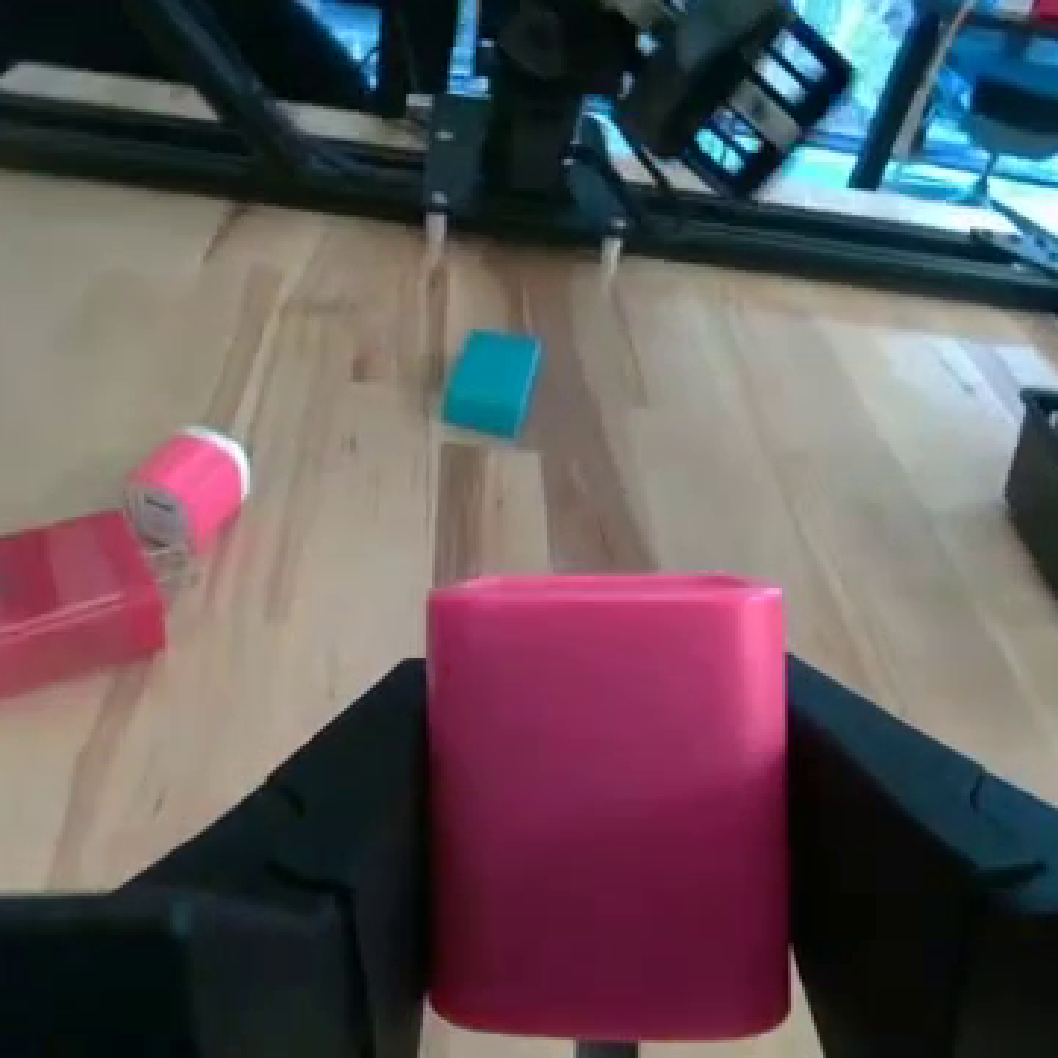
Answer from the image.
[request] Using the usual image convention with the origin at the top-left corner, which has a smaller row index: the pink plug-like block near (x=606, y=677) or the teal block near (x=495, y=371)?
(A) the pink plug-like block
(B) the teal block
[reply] B
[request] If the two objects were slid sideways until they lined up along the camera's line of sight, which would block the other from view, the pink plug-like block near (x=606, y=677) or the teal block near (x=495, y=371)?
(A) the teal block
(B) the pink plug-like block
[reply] B
